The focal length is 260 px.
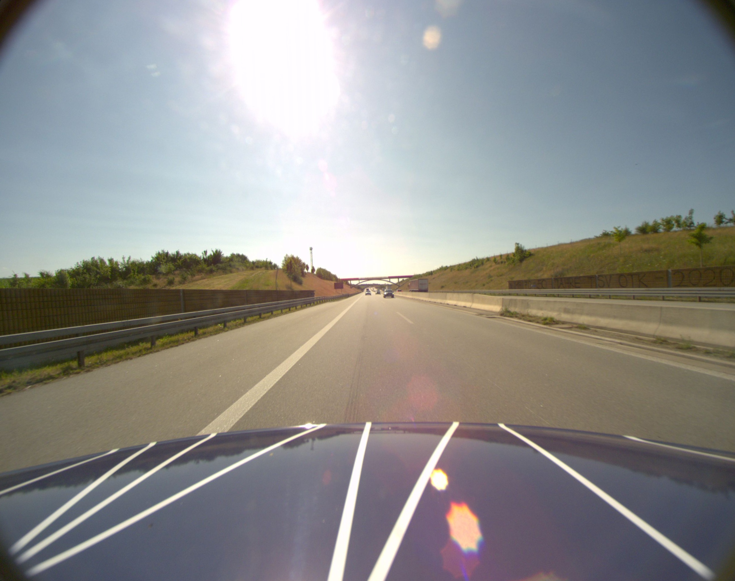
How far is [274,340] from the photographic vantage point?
9.03 metres

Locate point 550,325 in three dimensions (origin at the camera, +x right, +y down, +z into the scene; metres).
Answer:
(6.70, 1.19, 9.51)

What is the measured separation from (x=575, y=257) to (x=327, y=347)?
156 feet

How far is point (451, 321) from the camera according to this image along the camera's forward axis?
38.8 feet

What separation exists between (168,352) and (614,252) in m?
47.3

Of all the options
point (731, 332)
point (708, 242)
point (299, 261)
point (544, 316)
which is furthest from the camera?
point (299, 261)

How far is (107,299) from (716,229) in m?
55.5

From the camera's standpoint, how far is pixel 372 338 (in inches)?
342

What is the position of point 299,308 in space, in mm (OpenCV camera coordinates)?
(-6715, 1461, 24975)

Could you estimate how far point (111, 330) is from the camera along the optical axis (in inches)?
262

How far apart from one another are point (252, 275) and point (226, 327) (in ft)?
159

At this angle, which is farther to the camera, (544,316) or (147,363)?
(544,316)

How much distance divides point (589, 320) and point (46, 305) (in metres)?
15.5

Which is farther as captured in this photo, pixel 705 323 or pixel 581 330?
pixel 581 330

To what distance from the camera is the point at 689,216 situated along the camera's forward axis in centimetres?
3638

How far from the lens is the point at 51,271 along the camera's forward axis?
39.7 meters

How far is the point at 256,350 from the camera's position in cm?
756

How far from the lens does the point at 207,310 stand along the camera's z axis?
514 inches

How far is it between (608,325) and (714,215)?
47.7m

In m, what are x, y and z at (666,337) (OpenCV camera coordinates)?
(7.15, 1.05, 6.20)

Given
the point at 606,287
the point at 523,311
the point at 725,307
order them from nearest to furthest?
1. the point at 523,311
2. the point at 725,307
3. the point at 606,287

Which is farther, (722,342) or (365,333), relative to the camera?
(365,333)

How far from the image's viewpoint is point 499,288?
161ft
